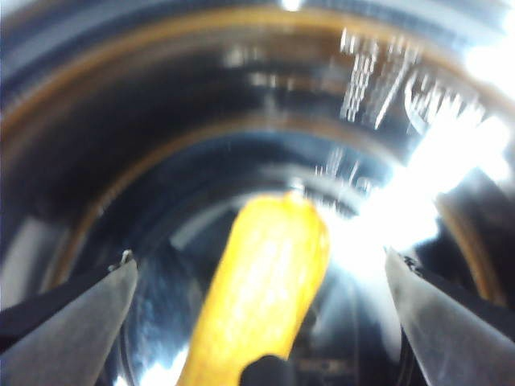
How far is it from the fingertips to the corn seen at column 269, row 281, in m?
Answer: 0.013m
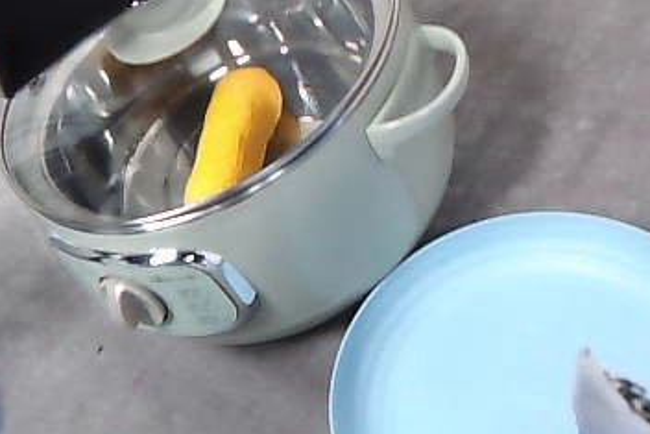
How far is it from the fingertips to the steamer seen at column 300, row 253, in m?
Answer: 0.287m
